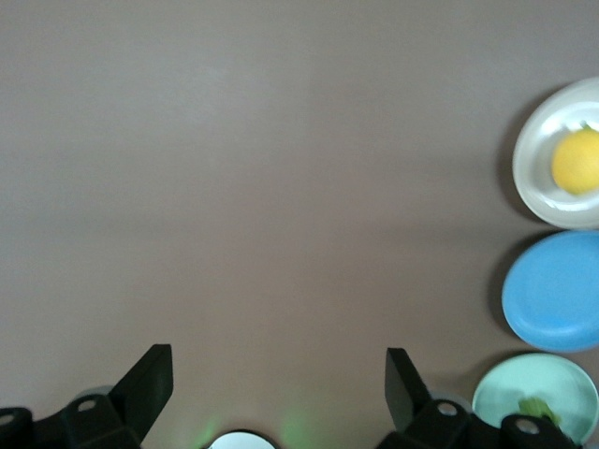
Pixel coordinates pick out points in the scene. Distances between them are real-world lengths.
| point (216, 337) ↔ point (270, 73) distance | 0.442 meters |
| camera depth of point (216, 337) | 0.636 meters |
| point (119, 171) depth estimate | 0.566 meters |
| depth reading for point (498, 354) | 0.599 meters |
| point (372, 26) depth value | 0.481 meters |
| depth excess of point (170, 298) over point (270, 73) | 0.114 meters |
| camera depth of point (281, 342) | 0.629 meters |
